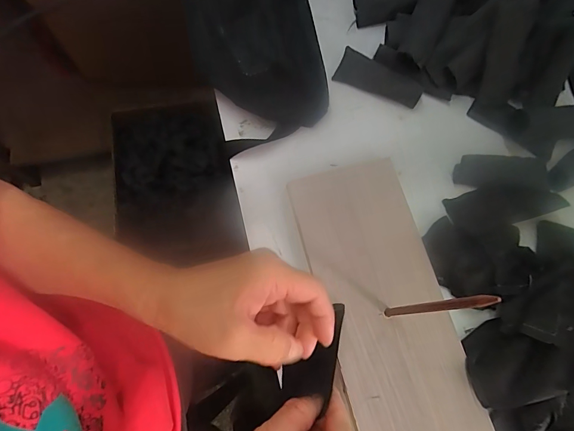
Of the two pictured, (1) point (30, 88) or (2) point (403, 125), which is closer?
(2) point (403, 125)

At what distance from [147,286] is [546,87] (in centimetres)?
46.1

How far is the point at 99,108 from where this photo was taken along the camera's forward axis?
43.78 inches

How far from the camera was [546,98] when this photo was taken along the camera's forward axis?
1.325 feet

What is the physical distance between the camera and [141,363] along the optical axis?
0.305 meters

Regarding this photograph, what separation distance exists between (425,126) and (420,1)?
0.158 metres

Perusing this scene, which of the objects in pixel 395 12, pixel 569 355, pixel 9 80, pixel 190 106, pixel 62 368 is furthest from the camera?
pixel 9 80

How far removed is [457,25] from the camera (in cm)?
41.6

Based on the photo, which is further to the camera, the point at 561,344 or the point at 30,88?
the point at 30,88

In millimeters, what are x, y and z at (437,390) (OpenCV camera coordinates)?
(138, 160, 322)

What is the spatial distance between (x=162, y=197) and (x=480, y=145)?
0.670 metres

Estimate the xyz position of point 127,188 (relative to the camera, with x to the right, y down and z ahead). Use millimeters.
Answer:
(-389, -65, 858)

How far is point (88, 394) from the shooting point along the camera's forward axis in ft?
0.848

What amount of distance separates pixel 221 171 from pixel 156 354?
1.816ft

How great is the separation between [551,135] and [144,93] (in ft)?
3.540

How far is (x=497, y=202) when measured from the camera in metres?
0.381

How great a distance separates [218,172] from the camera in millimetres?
820

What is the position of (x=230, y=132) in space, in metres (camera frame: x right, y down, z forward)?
(-0.065, -0.096, 0.405)

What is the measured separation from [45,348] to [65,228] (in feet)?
0.270

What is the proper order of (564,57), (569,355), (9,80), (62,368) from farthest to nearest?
(9,80) > (564,57) > (569,355) > (62,368)

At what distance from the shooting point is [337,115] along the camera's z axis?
42.5 cm

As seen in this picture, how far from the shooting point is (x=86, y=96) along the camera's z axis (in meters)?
1.105

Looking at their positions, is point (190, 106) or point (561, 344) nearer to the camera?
point (561, 344)
